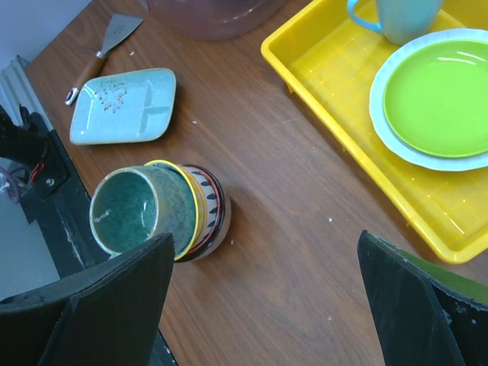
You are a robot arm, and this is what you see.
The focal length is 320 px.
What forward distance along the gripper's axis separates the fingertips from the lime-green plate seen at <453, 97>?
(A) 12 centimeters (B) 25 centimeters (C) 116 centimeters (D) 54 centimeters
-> B
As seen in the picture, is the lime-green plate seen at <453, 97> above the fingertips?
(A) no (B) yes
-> B
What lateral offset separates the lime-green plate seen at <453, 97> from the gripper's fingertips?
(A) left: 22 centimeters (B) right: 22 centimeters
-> B
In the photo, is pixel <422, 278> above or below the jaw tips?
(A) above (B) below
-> B
